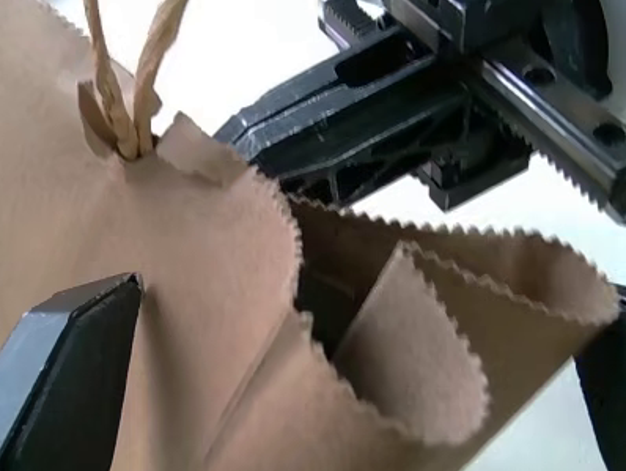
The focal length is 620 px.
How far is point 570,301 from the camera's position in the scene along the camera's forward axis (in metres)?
0.090

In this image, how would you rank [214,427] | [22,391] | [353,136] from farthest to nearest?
[353,136]
[214,427]
[22,391]

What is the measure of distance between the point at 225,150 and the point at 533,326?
0.054m

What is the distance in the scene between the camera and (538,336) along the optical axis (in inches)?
3.17

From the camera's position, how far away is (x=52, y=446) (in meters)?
0.066

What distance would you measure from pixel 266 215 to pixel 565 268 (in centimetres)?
4.4

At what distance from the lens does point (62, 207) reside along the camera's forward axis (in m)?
0.117

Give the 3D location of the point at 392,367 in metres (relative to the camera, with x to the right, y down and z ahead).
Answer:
(0.010, 0.017, 0.077)

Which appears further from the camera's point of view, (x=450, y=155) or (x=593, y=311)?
(x=450, y=155)

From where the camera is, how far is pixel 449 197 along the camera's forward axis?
0.486ft

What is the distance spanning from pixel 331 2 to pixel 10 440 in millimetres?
125

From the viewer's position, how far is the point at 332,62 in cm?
13.2

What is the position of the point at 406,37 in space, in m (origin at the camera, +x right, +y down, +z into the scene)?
(0.020, -0.042, 0.133)

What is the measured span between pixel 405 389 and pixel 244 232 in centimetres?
3.5

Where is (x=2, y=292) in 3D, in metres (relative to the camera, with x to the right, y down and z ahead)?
(-0.062, 0.011, 0.122)

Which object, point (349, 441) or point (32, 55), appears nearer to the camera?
point (349, 441)

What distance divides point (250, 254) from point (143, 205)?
2.8 centimetres

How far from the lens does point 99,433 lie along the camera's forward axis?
78 mm

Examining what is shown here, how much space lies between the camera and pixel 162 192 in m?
0.107

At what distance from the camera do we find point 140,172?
110 mm

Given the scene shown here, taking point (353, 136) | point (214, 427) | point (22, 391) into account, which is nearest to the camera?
point (22, 391)

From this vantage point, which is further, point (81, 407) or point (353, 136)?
point (353, 136)

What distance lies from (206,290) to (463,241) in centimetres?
4.0
